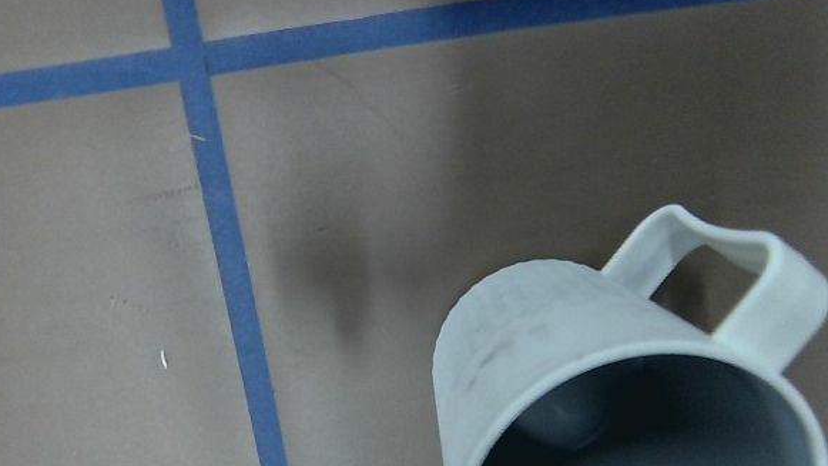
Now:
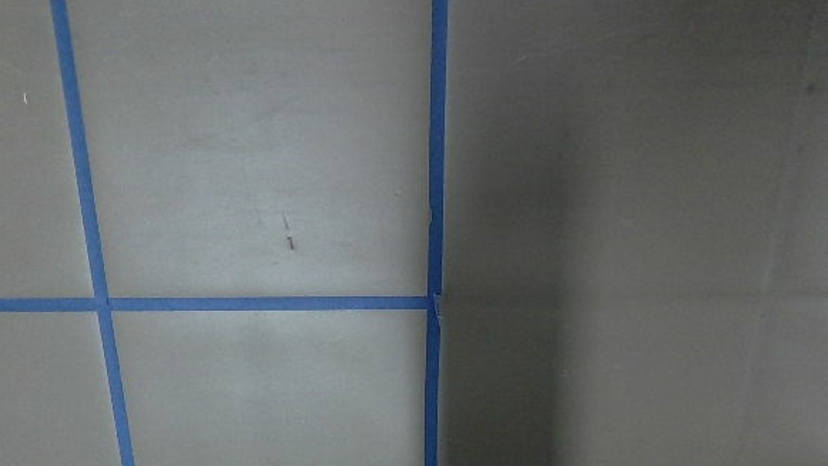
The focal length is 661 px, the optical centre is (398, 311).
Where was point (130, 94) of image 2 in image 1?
[358, 327]
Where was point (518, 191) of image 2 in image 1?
out of view
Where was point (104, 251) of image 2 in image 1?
out of view
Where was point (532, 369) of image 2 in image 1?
out of view
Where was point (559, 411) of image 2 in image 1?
out of view
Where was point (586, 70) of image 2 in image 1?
out of view
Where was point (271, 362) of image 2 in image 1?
out of view
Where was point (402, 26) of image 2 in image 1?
out of view
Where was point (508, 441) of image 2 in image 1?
out of view
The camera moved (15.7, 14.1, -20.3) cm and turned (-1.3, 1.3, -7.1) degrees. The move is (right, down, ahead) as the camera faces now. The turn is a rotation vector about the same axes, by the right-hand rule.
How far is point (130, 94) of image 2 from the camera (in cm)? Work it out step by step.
Match in image 1: (358, 327)
Lens distortion: small
Without the rotation = (358, 327) rotated by (1.3, -1.3, 7.1) degrees = (342, 306)
Parallax in x = 342 − 130 = 212 px
Pixels from centre = 342 − 398 = -56 px
Depth = (focal length × move right − pixels from centre × move ahead) ÷ parallax = (661 × 15.7 − (-56) × (-20.3)) ÷ 212 = (10377.7 − 1136.8) ÷ 212 = 9240.9 ÷ 212 = 43.6 cm
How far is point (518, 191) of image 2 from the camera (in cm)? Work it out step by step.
Match in image 1: out of view, so can't triangulate
Depth by eye ≈ 45.7 cm
